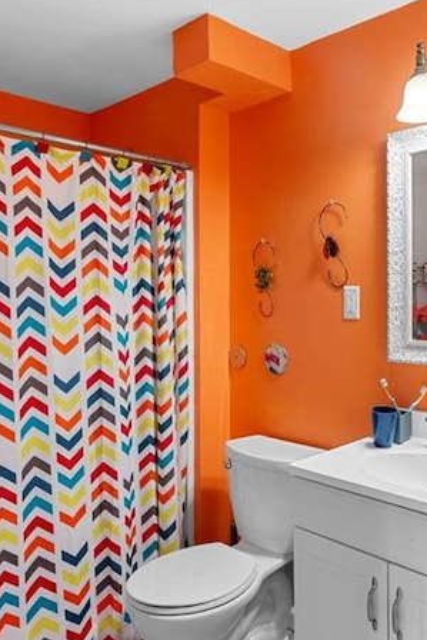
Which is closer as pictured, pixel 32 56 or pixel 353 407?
pixel 353 407

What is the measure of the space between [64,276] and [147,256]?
363mm

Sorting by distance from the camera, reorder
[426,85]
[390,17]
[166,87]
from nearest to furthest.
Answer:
[426,85] → [390,17] → [166,87]

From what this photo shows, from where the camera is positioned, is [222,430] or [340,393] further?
[222,430]

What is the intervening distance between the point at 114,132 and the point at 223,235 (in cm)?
94

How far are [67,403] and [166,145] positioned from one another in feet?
4.15

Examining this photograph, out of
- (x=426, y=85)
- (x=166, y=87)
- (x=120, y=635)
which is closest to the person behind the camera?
(x=426, y=85)

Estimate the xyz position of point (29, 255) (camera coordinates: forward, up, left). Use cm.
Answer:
(216, 23, 62)

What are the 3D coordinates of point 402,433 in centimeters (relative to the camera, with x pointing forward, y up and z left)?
(185, -37, -61)

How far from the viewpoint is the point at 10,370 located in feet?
6.98

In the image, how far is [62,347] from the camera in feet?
7.33

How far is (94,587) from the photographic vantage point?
2290 mm

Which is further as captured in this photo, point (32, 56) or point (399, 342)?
point (32, 56)

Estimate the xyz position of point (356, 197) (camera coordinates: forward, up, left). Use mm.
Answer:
(2097, 445, -525)

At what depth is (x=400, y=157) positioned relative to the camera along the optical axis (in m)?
1.91

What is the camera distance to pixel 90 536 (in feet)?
7.50

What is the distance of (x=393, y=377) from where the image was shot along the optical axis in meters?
1.98

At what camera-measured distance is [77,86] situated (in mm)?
2865

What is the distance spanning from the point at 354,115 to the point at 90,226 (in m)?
1.06

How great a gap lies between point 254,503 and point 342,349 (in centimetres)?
66

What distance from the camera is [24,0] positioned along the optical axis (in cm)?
206

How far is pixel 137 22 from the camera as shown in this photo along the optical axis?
85.2 inches

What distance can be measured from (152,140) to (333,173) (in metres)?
1.05
